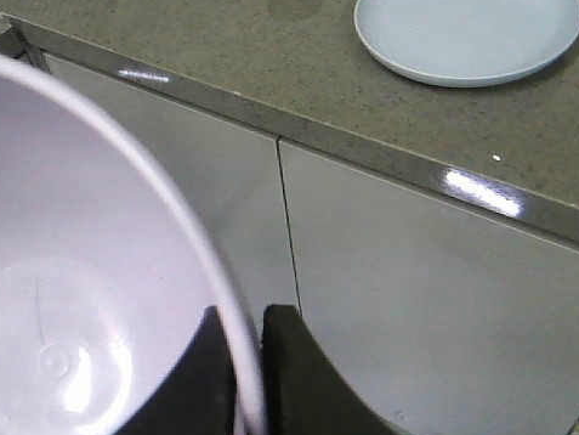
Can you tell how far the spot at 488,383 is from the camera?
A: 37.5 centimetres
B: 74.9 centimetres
B
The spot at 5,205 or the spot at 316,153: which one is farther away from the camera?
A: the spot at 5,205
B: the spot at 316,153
B
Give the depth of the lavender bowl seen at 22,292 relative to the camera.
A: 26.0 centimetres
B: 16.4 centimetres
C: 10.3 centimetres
B
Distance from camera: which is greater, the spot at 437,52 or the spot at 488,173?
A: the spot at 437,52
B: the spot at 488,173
A
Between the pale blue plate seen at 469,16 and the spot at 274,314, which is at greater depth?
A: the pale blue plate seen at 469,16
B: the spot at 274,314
A
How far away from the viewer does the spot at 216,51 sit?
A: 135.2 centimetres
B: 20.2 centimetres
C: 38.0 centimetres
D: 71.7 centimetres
D
